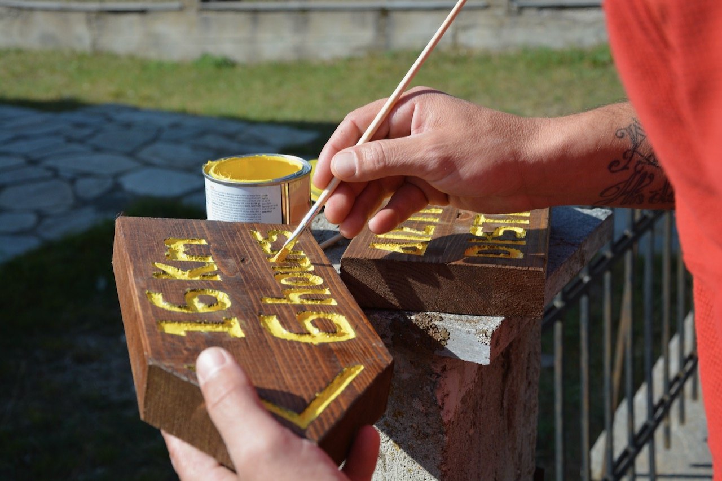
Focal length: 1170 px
### which of the wooden sign at (247,323) and the metal paint can at (258,188) does the camera see from farther away
Answer in a sentence.
The metal paint can is further away.

### Depth check: which is nearer the camera, the spot at pixel (290,332) or the spot at pixel (665,131)? Tell me briefly.
The spot at pixel (665,131), by the look of it.

### Estimate how far the wooden sign at (247,323) lies from the metal paint can at (258,188) in the physical scene. [inches] Tell me briefly.
About 7.5 in.

### What's the length of the vector from the spot at pixel (665,131) to the spot at pixel (290,332)? [inches] Tell me briefly.
Estimated: 10.9 in.

